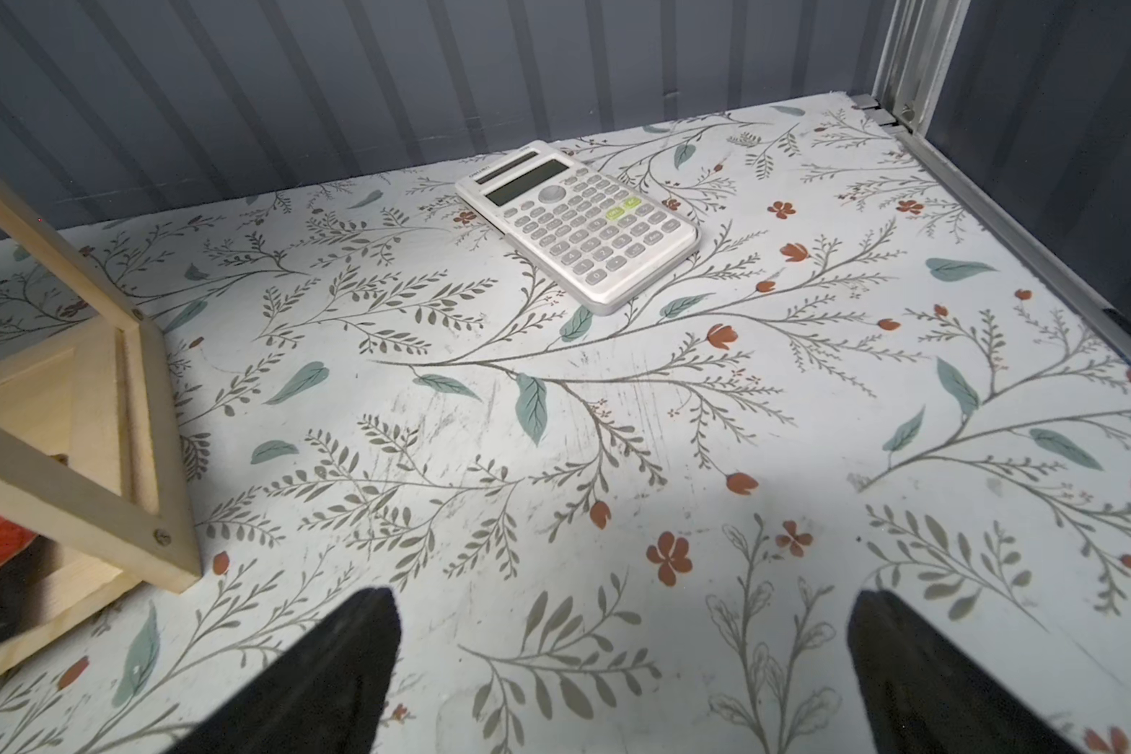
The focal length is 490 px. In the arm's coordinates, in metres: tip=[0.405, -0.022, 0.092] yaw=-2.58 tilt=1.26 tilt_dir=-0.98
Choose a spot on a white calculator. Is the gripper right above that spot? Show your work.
White calculator: at (584, 224)
Spot straight below the gripper: (653, 708)
Offset right in the picture ≈ -0.035 m
Offset up in the picture ≈ 0.225 m
Picture right, in the arm's axes = (cos(yaw), sin(yaw)) = (cos(-2.58), sin(-2.58)) = (-0.846, -0.533)
Picture up, in the arm's axes = (-sin(yaw), cos(yaw)) = (0.533, -0.846)
Move = offset right * picture right + offset up * picture up = -0.035 * (-0.846, -0.533) + 0.225 * (0.533, -0.846) = (0.150, -0.172) m
New position = tip + move = (0.405, -0.022) + (0.150, -0.172) = (0.555, -0.194) m
Distance to move = sqrt(0.150^2 + (-0.172)^2) = 0.228 m
Lined up (within 0.02 m)? 0.228 >= 0.02, so no
